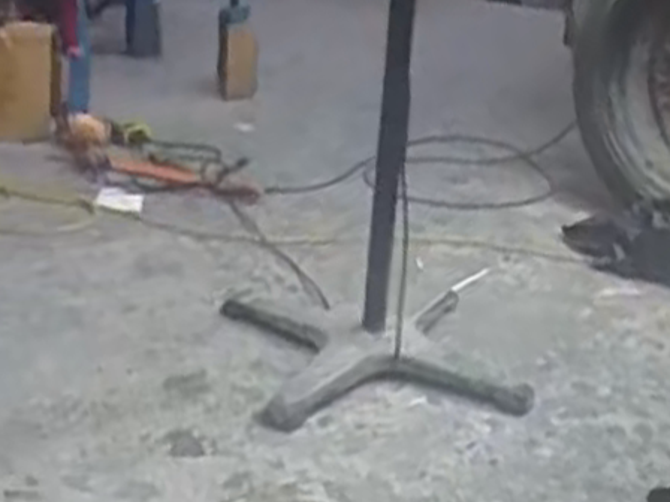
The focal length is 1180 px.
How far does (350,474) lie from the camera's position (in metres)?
1.528

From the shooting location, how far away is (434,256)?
2305 millimetres

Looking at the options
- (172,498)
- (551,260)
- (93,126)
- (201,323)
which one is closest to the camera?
(172,498)

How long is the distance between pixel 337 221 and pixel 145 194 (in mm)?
405

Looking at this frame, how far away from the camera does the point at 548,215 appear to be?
245.6 centimetres

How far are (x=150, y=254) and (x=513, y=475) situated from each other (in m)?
0.784

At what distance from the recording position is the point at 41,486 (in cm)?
143.4

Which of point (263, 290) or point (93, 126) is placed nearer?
point (263, 290)

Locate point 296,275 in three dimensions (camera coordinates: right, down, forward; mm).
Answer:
(-67, 44, 2138)

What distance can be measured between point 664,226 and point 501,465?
2.798 feet

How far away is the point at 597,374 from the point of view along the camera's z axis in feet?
6.023

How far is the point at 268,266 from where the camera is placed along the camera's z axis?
6.809 feet

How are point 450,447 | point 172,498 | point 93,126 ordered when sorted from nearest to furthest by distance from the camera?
point 172,498
point 450,447
point 93,126

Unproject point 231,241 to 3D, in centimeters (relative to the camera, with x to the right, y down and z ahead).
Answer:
(-20.2, -1.9, 235.1)

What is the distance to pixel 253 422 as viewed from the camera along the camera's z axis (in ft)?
5.278

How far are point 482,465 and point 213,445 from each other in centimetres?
35.9

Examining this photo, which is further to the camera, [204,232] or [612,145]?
[612,145]

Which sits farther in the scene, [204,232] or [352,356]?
[204,232]

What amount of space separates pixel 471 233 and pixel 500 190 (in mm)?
309

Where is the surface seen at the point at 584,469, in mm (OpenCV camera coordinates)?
(343, 302, 1605)

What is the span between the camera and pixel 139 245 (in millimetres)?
2049

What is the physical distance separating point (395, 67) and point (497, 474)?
59.8 centimetres

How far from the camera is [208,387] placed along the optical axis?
167.4cm
